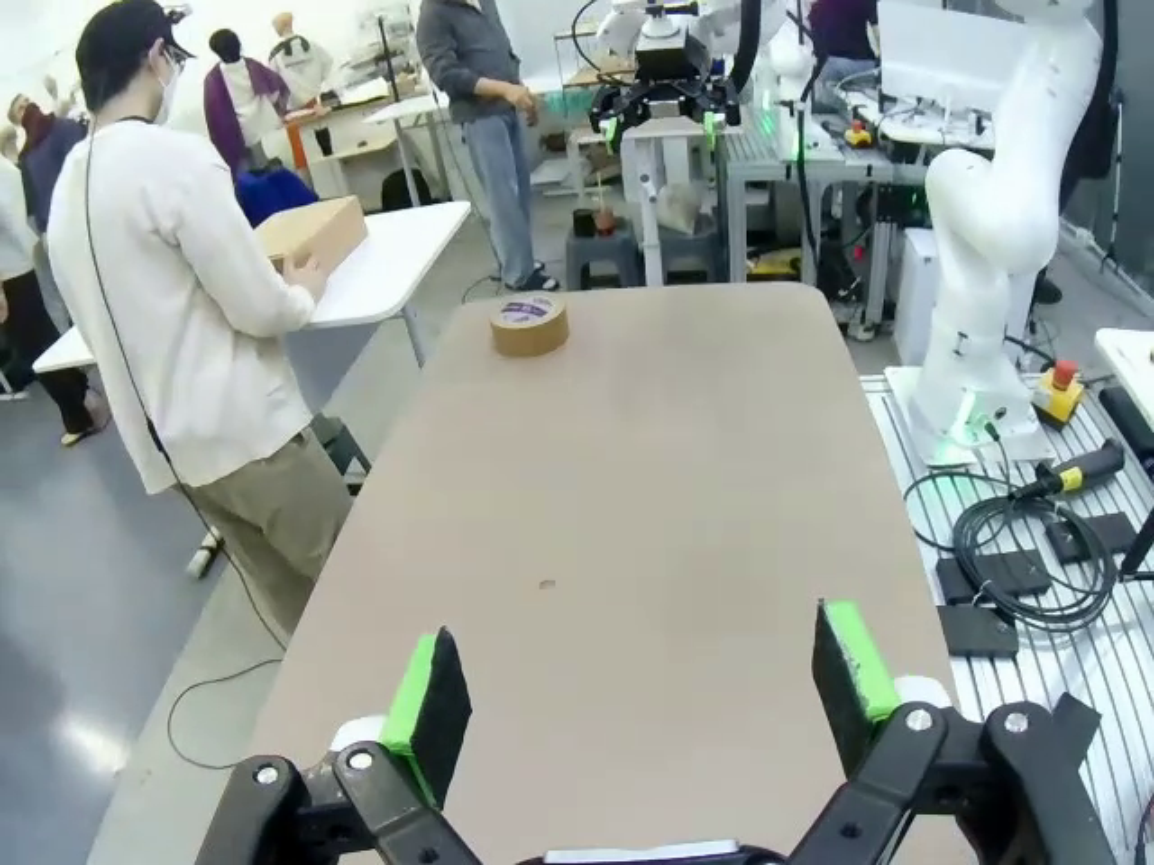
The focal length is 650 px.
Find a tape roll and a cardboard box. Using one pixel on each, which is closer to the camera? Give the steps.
Tape roll: at (531, 325), depth ≈ 88.8 cm
Cardboard box: at (327, 229), depth ≈ 130.5 cm
Compare the depths: 88.8 < 130.5
Closer to the camera: tape roll
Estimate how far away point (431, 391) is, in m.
0.876
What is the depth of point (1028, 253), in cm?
60.1
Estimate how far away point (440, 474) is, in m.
0.737
